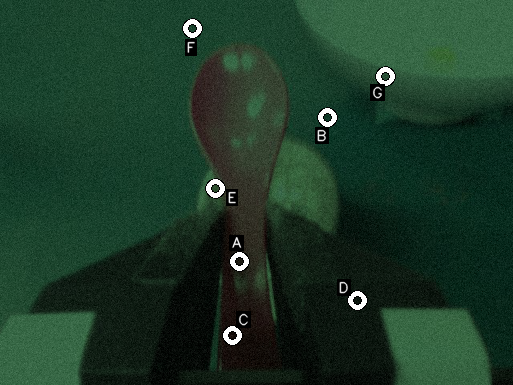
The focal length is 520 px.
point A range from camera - 0.134 m
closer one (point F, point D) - Point D
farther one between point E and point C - Point E
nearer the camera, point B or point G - Point G
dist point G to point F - 0.178 m
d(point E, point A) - 0.103 m
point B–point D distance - 0.231 m
